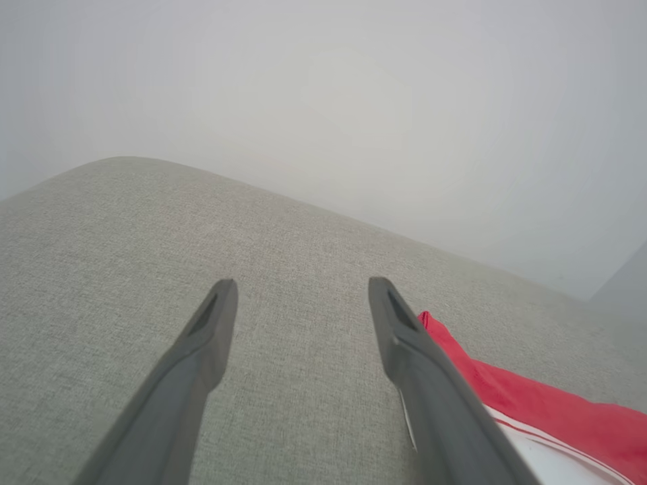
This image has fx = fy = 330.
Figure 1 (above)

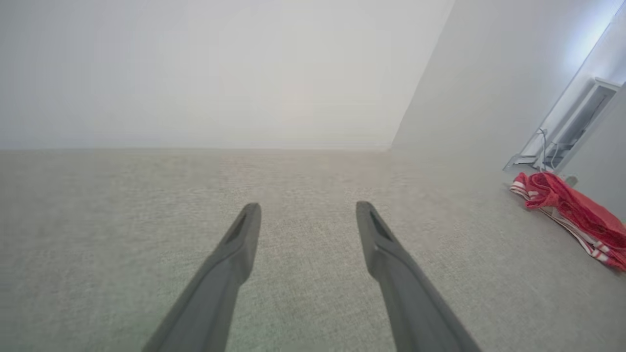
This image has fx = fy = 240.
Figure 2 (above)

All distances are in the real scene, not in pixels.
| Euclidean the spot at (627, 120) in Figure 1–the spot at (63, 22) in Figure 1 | 923mm. |
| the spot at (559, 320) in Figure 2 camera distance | 188mm. |
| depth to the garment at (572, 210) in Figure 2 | 345mm. |
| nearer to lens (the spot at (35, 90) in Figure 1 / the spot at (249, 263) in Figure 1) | The spot at (249, 263) in Figure 1. |
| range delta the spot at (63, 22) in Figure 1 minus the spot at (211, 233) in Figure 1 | 192mm. |
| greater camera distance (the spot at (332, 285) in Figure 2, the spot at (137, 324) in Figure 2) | The spot at (332, 285) in Figure 2. |
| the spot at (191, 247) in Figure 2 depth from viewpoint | 166mm. |
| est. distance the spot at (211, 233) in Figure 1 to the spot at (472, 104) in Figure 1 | 466mm. |
